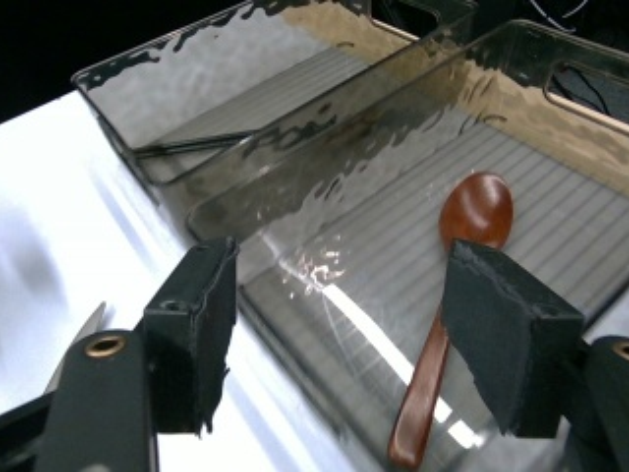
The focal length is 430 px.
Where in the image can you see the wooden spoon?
[443,325]

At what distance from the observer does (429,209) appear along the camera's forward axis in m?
0.292

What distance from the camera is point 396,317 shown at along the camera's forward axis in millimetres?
244

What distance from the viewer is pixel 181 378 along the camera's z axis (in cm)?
7.0

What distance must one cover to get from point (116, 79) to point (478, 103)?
27.4 cm

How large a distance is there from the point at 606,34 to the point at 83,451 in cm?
176.6

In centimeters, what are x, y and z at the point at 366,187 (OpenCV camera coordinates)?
(3.6, -3.3, 29.9)

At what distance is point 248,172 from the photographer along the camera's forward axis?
247 mm

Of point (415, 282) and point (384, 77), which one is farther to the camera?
point (384, 77)

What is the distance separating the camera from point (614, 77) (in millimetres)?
260

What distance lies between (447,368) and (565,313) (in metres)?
0.165

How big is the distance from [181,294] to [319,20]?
39.6cm

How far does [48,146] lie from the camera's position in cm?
39.1

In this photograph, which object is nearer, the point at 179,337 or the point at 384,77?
the point at 179,337

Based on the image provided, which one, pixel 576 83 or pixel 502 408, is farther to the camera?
pixel 576 83

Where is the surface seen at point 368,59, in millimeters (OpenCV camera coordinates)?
(51, -167, 407)

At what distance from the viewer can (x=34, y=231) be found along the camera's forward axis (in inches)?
12.76

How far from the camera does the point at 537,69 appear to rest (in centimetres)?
29.2
